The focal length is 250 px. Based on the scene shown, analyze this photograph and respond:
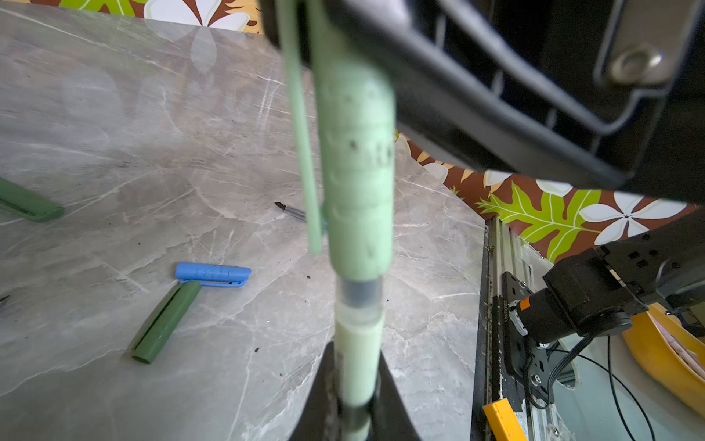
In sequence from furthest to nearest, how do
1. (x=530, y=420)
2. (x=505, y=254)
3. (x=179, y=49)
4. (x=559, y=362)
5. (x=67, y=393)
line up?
(x=505, y=254)
(x=179, y=49)
(x=559, y=362)
(x=530, y=420)
(x=67, y=393)

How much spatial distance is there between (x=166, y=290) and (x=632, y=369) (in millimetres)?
797

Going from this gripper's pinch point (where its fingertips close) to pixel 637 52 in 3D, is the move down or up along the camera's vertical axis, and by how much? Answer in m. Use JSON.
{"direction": "up", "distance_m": 0.082}

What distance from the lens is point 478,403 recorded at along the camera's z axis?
27.9cm

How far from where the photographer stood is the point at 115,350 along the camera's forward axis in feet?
0.540

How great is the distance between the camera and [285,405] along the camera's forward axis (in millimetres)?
192

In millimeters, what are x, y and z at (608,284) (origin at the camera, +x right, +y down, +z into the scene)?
(304, 74, 292)

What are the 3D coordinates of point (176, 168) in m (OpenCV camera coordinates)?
(-0.192, -0.051, 0.271)

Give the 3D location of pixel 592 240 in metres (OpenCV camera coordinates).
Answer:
(0.548, 0.048, 0.562)

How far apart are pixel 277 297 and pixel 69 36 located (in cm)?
40.7

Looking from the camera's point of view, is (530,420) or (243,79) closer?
(530,420)

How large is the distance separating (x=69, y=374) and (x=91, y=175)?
159 millimetres

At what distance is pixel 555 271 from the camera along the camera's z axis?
338 millimetres

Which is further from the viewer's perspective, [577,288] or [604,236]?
[604,236]

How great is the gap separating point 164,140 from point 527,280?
653 millimetres

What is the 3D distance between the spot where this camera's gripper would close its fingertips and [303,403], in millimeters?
141

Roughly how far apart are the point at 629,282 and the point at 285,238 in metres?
0.391

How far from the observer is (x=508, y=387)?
12.02 inches

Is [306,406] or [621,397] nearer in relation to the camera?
[306,406]

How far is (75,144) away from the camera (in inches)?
9.18

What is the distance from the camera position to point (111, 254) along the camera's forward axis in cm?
19.6

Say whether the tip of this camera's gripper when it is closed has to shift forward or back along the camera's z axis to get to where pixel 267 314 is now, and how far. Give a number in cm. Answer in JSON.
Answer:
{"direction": "forward", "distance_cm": 13.2}

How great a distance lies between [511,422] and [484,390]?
35 mm

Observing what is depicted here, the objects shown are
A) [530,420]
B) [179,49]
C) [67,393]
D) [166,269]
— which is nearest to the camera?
[67,393]

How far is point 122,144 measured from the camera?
0.257 m

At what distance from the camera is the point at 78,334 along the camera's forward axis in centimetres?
16.1

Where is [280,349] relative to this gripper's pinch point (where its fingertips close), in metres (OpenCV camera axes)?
(-0.060, 0.055, 0.120)
